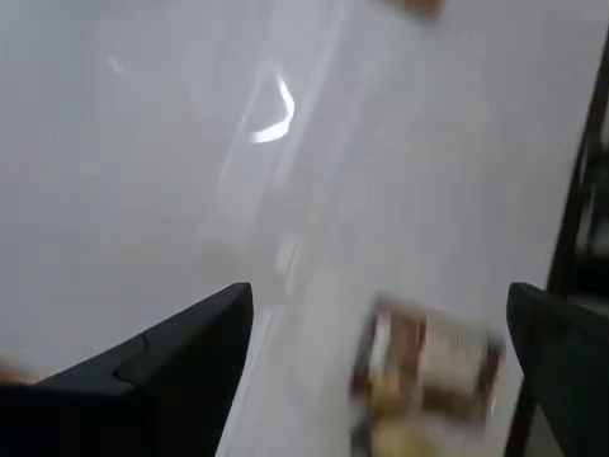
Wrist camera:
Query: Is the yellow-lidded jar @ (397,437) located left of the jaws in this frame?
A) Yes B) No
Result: B) No
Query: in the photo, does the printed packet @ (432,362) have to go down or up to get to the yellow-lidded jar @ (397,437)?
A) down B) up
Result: A) down
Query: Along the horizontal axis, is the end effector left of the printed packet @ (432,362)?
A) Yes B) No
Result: A) Yes
